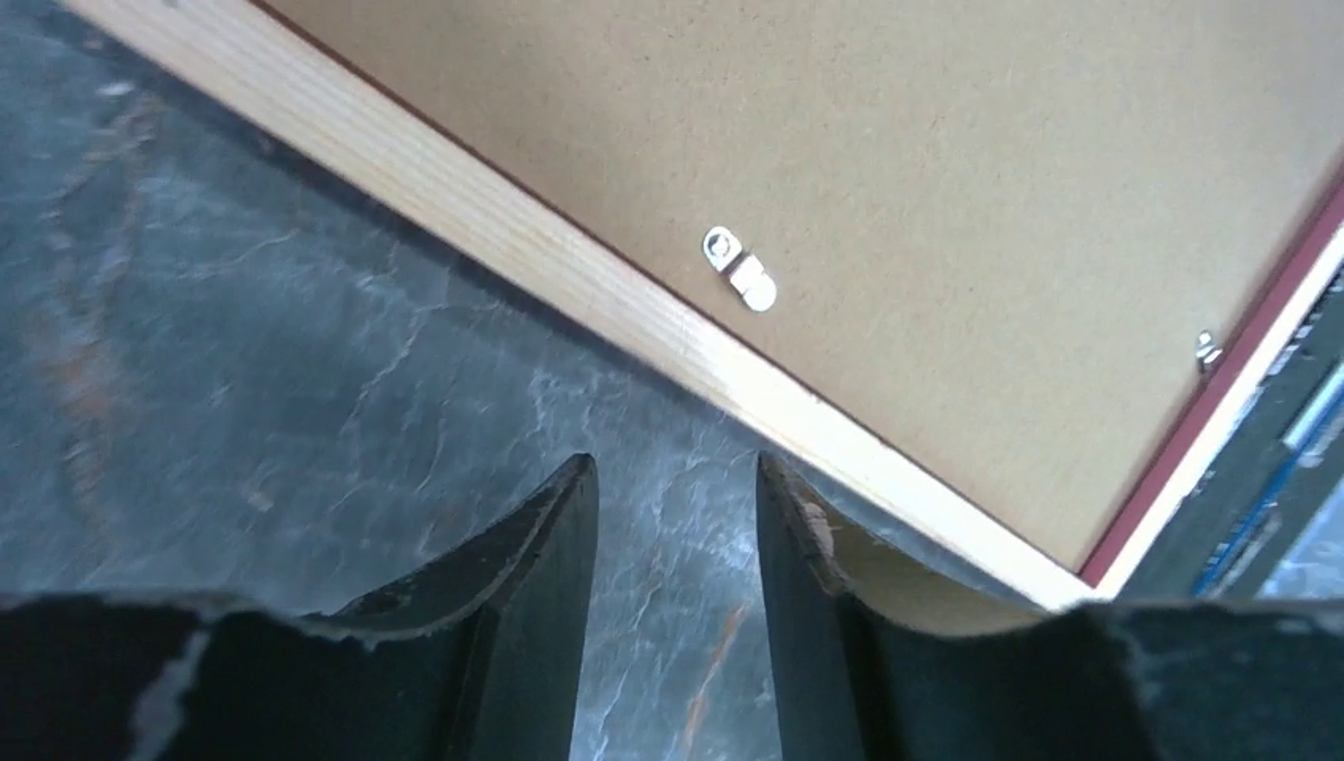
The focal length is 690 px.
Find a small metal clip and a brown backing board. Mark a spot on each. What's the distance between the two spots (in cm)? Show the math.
Small metal clip: at (734, 262), depth ~ 17.1 cm
Brown backing board: at (1015, 178), depth ~ 19.8 cm
Offset in the image plane ~ 8.9 cm
Depth offset = 19.8 - 17.1 = 2.7 cm
Total distance = sqrt(offset in the image plane**2 + depth offset**2) = sqrt(8.9**2 + 2.7**2) = 9.3 cm
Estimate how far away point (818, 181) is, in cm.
17.5
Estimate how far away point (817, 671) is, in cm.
8.0
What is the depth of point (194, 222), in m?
0.12
